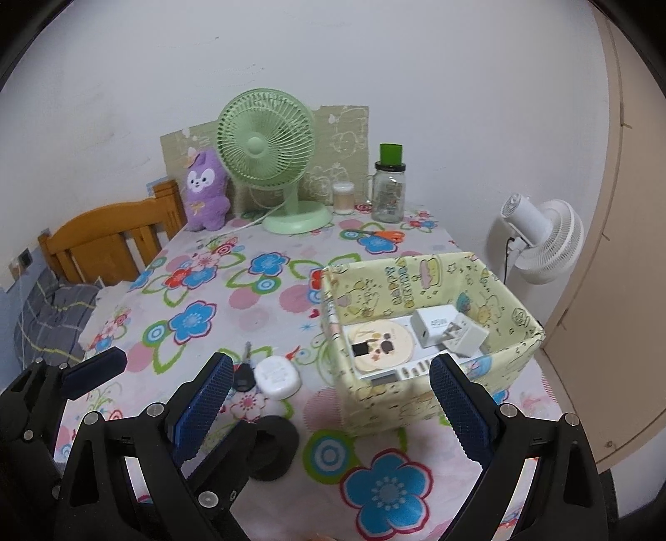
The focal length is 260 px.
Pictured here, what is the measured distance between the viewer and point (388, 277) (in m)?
0.287

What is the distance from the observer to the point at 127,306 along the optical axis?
382 millimetres

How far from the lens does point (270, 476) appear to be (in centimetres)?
18.3

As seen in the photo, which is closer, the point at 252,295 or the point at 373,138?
the point at 252,295

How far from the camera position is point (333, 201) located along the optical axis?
0.635m

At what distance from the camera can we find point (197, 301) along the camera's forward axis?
1.284 ft

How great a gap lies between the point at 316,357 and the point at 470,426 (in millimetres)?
243

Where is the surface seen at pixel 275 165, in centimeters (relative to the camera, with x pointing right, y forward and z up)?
(-10.4, 43.7, 22.5)

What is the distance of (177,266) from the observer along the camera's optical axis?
1.584 ft

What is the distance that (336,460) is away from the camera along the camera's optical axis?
0.198 m

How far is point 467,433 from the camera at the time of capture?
0.225 ft

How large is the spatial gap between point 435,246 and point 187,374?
497mm

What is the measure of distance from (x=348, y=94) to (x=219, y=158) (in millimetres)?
357

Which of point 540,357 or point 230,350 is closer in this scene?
point 230,350

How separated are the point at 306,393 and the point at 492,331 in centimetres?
22.2

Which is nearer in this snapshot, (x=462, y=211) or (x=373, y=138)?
(x=373, y=138)

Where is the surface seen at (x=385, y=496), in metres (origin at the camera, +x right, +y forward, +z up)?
(0.048, 0.165, -0.186)

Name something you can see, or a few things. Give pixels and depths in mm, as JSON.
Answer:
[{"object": "box", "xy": [433, 333], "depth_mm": 273}]
